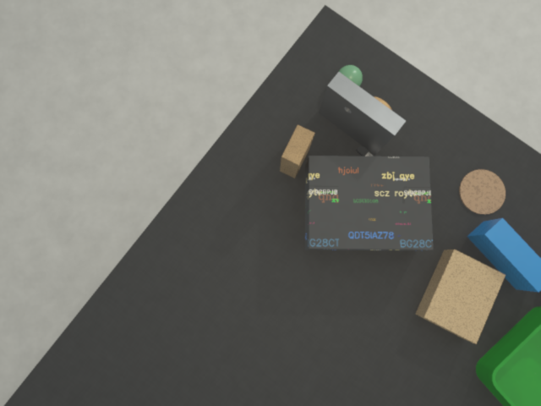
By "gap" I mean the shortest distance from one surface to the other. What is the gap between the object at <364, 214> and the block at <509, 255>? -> 10 cm
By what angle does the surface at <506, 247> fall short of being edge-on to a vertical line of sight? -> 90 degrees
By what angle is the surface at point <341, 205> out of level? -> 0 degrees
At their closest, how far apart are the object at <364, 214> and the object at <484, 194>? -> 9 cm
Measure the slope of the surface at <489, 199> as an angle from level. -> 0 degrees
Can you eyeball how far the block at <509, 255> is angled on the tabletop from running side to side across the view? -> 49 degrees
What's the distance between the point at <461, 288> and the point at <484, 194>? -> 19 cm
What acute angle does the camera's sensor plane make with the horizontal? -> 8 degrees
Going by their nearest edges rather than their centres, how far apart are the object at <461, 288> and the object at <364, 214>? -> 4 cm
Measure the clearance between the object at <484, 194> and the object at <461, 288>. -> 9 cm
